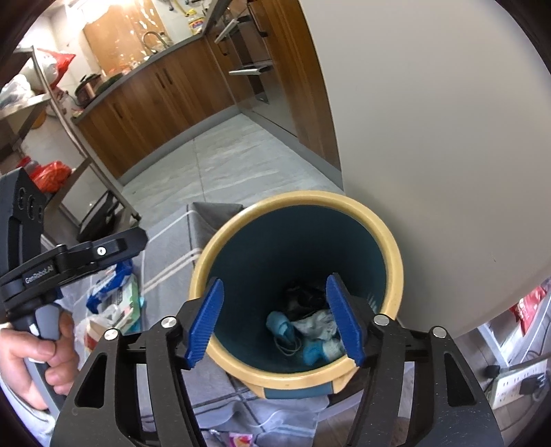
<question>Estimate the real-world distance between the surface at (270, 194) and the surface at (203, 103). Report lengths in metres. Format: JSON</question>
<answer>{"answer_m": 1.173}</answer>
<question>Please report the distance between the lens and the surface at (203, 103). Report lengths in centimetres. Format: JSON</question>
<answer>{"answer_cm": 136.1}</answer>
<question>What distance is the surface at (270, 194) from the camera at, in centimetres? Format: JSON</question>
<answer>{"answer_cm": 75.0}</answer>
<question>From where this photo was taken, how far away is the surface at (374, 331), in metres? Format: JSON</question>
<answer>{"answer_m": 0.068}</answer>
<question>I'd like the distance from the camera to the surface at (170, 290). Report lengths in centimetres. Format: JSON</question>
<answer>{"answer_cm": 31.0}</answer>
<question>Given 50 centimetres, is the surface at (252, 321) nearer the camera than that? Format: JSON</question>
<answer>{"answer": true}</answer>
